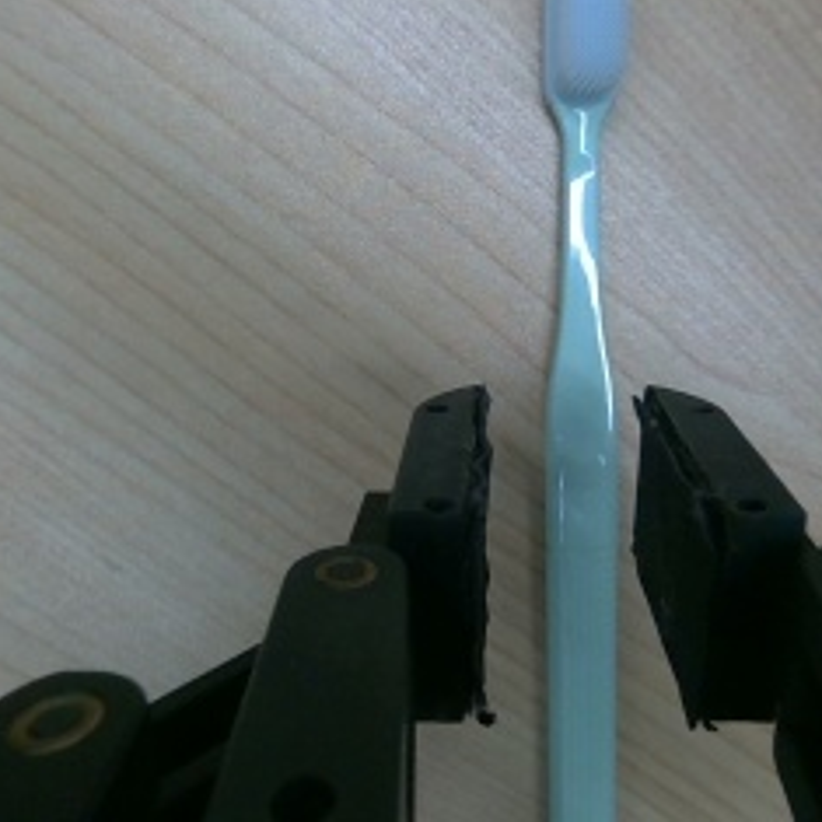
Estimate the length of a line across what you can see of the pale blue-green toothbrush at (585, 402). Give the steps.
Physical span ≈ 1.2 cm
Endpoints: (547, 402), (613, 402)
Span in pixels = 613 − 547 = 66 px
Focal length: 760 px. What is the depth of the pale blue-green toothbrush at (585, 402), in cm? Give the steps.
Depth = focal length × physical span / span in pixels = 760 × 1.2 / 66 = 13.8 cm
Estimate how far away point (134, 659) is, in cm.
13.7
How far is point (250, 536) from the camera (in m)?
0.135
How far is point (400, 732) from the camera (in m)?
0.052
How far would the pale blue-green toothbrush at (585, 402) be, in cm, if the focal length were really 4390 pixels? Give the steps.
Depth = focal length × physical span / span in pixels = 4390 × 1.2 / 66 = 79.8 cm
